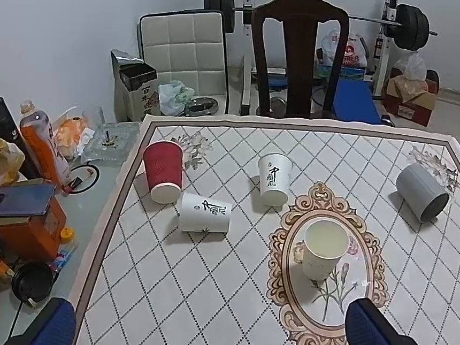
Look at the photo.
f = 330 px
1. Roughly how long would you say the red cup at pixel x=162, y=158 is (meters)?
Around 0.128 m long.
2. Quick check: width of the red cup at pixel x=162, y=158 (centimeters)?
roughly 7.1 cm
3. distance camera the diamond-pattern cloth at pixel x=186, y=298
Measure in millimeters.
Depth: 509 mm.
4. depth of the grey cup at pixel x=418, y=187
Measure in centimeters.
About 54.2 cm.
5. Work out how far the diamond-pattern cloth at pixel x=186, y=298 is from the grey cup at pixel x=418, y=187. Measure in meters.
0.479 m
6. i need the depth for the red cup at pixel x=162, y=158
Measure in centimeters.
Close to 63.6 cm.
